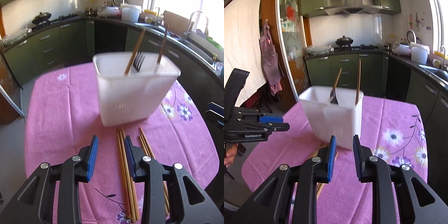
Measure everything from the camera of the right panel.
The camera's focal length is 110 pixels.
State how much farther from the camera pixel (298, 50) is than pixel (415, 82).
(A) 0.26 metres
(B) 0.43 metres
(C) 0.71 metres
(C)
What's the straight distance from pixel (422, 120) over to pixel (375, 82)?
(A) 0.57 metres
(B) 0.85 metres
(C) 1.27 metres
(C)
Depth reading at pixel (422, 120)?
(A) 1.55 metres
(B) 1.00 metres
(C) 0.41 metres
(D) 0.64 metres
(D)
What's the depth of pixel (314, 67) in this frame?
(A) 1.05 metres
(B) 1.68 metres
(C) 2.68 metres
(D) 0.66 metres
(B)
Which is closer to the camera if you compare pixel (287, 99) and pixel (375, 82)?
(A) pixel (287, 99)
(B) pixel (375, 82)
(A)
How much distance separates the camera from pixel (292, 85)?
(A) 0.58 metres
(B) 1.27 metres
(B)
